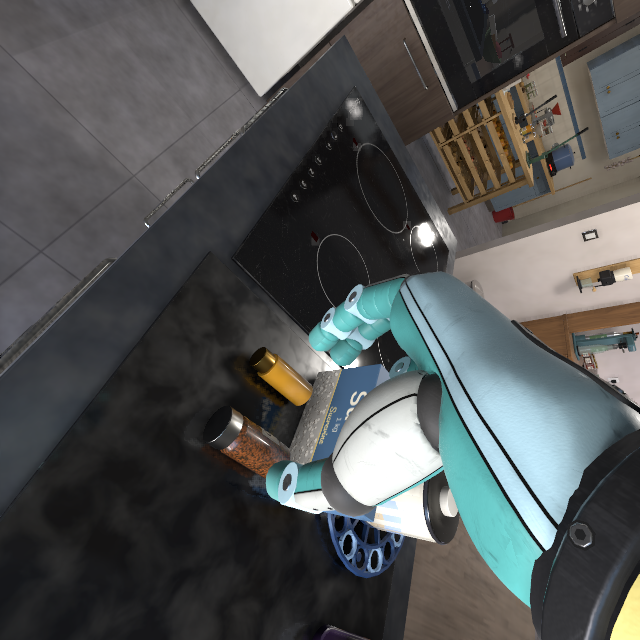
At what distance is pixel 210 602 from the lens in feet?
1.114

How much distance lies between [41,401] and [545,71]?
19.857 feet

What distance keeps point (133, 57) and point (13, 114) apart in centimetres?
58.3

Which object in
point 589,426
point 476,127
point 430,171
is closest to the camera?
point 589,426

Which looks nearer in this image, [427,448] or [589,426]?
[589,426]

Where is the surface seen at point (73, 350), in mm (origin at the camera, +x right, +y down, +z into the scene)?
(-212, 26, 301)

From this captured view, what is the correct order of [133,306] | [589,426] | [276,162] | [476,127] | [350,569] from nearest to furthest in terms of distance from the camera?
1. [589,426]
2. [133,306]
3. [350,569]
4. [276,162]
5. [476,127]

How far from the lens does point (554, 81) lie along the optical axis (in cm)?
444.9

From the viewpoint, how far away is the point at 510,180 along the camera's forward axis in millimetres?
3532

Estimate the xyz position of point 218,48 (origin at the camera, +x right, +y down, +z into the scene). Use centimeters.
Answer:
(-51.9, -138.9, 178.8)

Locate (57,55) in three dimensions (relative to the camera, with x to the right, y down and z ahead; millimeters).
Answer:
(-904, -911, 1204)

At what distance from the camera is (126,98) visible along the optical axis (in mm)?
1361

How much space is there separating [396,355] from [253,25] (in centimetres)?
179.9

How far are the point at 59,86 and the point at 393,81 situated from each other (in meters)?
1.366

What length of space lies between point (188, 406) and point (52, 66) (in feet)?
4.836

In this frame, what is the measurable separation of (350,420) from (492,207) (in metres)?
6.233

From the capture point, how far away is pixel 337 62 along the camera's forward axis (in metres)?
0.766

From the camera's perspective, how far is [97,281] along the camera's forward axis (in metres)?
0.326

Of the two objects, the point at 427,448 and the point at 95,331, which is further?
the point at 95,331

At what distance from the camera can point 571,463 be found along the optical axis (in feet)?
0.203

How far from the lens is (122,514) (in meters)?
0.300

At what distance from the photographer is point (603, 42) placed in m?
4.040

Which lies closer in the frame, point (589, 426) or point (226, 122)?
point (589, 426)
